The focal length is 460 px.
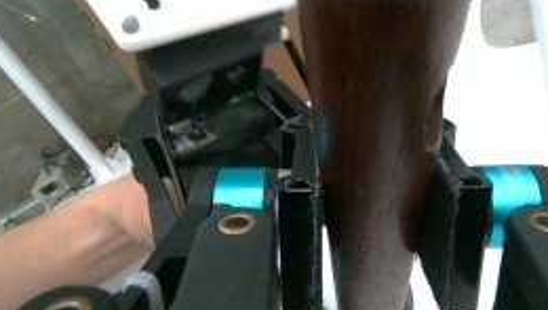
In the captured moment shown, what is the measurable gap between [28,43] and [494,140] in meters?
2.611

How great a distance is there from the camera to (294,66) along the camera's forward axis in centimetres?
204.8

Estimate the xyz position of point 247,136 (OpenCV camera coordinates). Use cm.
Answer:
(-1.1, -0.8, 19.3)

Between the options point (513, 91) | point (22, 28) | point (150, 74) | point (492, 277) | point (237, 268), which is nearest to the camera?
point (237, 268)

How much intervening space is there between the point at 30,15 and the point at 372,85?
2.746 m

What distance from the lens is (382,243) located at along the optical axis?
91 millimetres

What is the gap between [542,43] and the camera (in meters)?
0.307

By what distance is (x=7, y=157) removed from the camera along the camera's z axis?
2.652 meters

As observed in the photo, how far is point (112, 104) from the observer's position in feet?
8.910

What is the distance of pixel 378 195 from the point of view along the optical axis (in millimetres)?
82

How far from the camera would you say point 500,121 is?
0.382 m

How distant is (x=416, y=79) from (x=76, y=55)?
276.1 cm

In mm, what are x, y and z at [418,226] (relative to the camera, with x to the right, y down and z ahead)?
(30, 15, 92)

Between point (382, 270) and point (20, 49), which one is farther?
point (20, 49)

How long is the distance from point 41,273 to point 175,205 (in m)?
0.177

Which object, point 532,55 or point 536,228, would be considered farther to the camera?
point 532,55

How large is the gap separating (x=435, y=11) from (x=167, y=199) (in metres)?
0.140

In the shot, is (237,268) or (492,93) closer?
(237,268)

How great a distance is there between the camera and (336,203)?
0.088 meters

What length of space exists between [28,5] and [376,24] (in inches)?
108.27

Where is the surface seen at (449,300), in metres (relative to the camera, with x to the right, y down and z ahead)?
(0.034, 0.028, 0.087)

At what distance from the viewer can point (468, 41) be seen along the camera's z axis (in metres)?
0.536

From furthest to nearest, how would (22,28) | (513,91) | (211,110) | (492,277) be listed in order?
(22,28) → (513,91) → (492,277) → (211,110)
